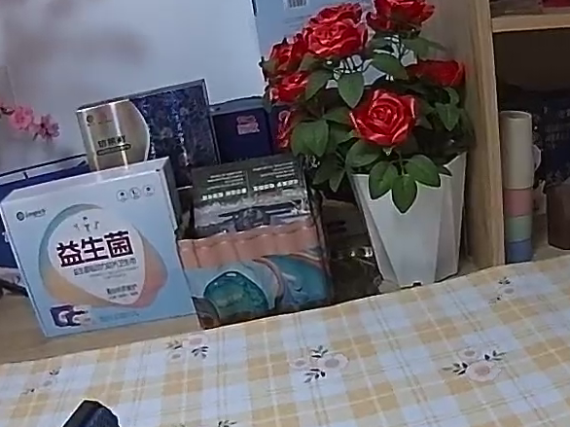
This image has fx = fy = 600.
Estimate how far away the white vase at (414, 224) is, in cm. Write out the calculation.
Actual size ≈ 13.6 cm
Edge pixels: (369, 233), (461, 215)
Size in pixels = sqrt((461 - 369)^2 + (233 - 215)^2) = 94 px
Distance from the camera = focal length * actual size / size in pixels = 600 * 13.6 / 94 = 86.8 cm
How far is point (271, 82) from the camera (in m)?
0.859
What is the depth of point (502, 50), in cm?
108.2
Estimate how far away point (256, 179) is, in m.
0.931
